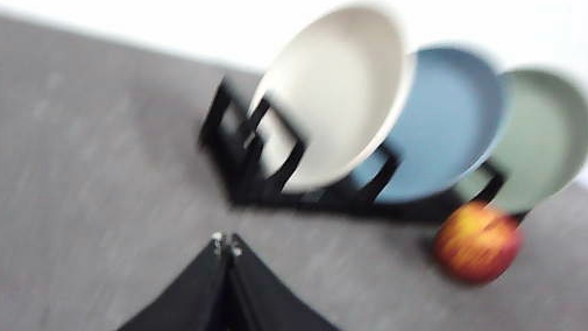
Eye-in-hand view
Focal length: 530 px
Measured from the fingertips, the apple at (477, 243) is 44.7 centimeters away.
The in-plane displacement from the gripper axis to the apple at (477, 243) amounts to 23.9 centimeters right and 19.2 centimeters down.
